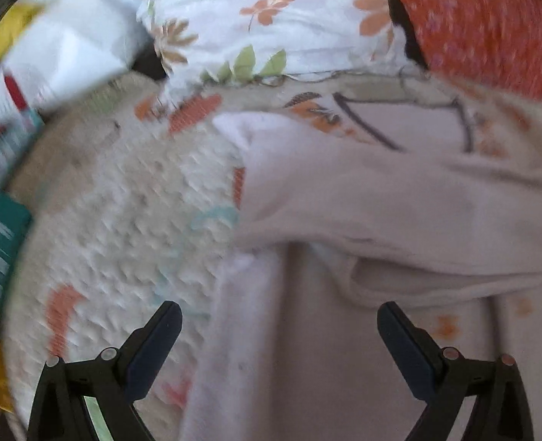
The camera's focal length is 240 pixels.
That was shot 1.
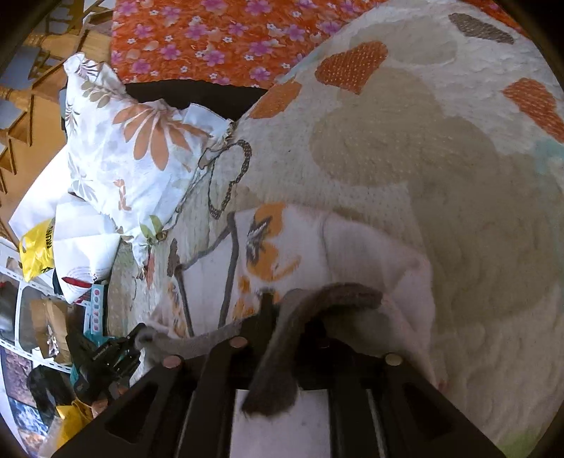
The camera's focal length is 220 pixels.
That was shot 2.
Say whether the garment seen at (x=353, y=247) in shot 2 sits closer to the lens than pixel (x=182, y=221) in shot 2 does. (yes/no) yes
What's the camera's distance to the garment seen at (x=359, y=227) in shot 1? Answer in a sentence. The depth is 137 mm.
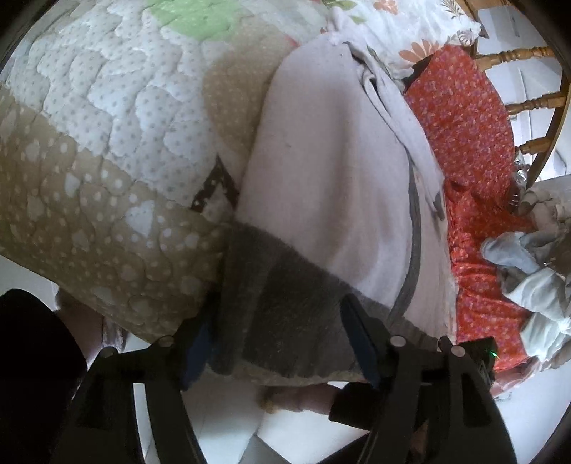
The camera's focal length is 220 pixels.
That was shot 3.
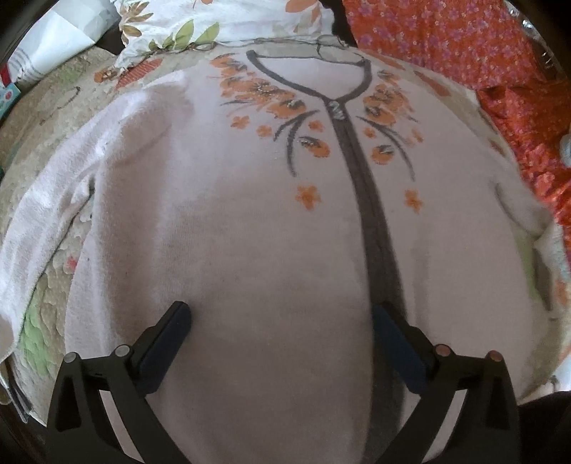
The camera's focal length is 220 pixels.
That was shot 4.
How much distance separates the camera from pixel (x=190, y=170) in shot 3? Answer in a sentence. Pixel (x=190, y=170) in shot 3 sits about 72 mm away.
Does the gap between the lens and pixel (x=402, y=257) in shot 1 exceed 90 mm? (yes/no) yes
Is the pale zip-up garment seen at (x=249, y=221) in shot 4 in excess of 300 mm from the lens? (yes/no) no
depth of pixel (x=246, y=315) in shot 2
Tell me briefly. About 166 mm.
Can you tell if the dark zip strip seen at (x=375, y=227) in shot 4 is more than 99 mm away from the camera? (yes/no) yes
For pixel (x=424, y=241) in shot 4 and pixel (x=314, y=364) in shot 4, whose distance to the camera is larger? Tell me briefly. Looks like pixel (x=424, y=241) in shot 4.
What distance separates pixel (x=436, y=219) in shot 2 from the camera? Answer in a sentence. It's 95 mm away.
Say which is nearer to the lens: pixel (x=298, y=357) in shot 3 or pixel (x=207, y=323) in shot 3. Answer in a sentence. Pretty sure it's pixel (x=207, y=323) in shot 3.
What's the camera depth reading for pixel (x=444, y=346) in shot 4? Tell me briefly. Looks like 60 mm.
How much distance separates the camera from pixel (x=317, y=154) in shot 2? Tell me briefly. About 164 mm.
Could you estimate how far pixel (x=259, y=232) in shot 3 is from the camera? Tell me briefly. Somewhere near 87 mm.
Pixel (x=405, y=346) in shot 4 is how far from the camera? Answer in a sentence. It's about 71 mm away.
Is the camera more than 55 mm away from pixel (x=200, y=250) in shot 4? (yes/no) yes
